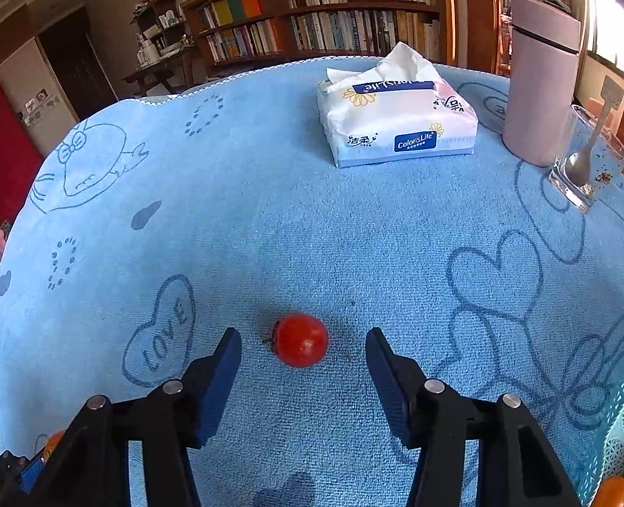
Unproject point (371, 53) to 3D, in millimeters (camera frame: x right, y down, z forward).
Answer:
(277, -905, 975)

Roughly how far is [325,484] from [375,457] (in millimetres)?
28

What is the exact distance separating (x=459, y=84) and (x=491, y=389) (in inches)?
12.84

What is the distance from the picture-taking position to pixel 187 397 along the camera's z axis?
0.07m

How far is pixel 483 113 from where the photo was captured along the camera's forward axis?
236mm

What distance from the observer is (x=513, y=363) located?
109 mm

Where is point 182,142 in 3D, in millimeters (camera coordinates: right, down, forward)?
(-153, -134, 282)

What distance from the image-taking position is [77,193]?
0.24m

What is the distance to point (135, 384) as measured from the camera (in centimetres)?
13.6

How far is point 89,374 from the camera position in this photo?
0.14 metres

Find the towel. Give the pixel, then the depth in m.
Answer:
(304,223), 0.182 m

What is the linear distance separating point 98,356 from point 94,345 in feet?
0.04

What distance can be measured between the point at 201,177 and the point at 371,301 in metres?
0.19

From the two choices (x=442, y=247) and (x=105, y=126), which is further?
(x=105, y=126)

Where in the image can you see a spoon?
[584, 161]

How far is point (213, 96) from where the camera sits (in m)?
0.31

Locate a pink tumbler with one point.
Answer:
[538,80]

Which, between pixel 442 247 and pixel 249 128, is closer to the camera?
pixel 442 247

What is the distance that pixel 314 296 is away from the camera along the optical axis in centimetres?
15.3

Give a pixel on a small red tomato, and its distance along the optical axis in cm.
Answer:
(301, 340), 12.3 cm

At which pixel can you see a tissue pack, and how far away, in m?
(398, 120), 0.179 m

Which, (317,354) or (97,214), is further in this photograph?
(97,214)
